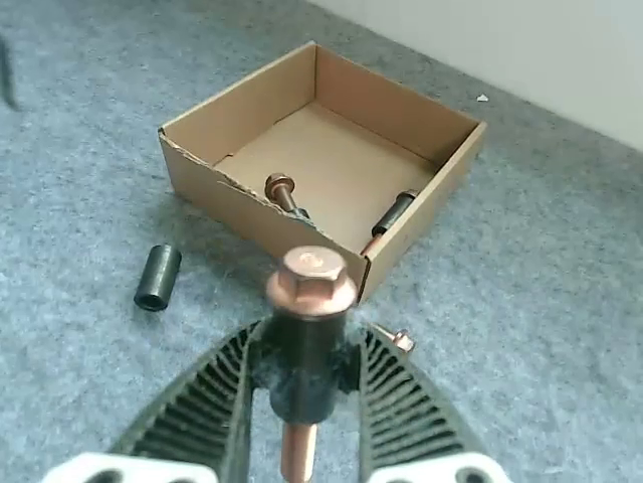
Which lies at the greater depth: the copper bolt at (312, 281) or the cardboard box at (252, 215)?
The cardboard box
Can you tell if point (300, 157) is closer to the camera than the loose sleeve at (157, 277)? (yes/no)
No
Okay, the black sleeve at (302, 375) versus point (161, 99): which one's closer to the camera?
The black sleeve at (302, 375)
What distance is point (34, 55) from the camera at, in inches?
15.7 in
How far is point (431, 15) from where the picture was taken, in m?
0.438 m
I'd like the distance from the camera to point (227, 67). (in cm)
41.6 cm
